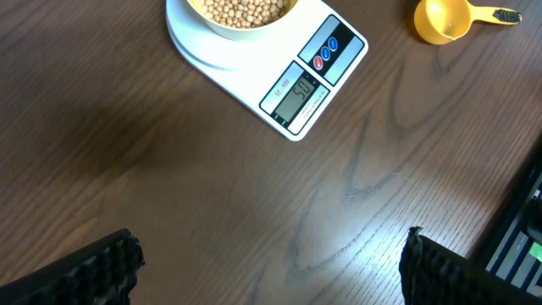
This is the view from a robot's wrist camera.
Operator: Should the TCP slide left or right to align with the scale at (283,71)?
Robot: Should be right.
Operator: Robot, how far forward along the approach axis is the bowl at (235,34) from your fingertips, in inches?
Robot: Still 8.4 inches.
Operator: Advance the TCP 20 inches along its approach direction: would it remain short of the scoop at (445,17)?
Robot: no
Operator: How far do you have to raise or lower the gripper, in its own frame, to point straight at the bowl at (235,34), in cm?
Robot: The gripper should go 5.9 centimetres up.
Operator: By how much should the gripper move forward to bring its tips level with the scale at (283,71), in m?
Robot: Still 0.245 metres.
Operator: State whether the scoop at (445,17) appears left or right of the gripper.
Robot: Should be right.
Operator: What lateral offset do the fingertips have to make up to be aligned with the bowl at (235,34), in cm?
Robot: Should be 3.6 centimetres to the left.
